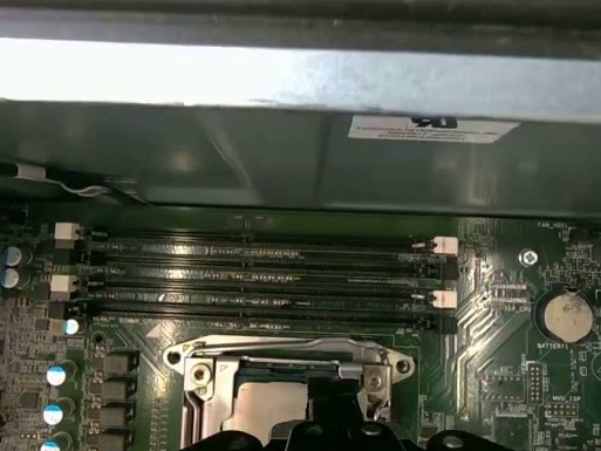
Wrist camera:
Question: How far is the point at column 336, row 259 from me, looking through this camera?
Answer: I'd say 193mm.

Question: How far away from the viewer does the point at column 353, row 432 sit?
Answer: The point at column 353, row 432 sits about 116mm away.

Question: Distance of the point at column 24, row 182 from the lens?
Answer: About 167mm.

